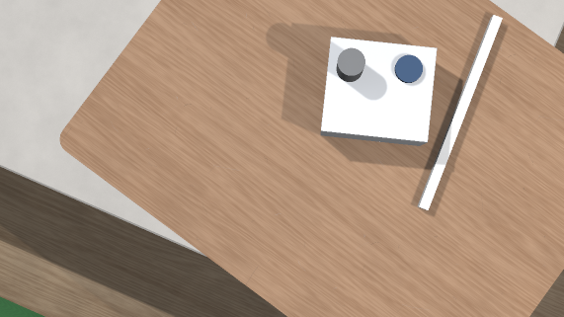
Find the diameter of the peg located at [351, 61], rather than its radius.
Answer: 2.6 cm.
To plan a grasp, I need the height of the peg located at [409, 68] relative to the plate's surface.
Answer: 0.7 cm.
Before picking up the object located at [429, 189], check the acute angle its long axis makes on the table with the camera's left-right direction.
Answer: 68°.
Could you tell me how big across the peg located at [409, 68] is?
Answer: 2.7 cm.
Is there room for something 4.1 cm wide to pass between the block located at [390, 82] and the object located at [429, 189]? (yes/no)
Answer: No.
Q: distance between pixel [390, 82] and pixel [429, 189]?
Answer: 12.4 cm.
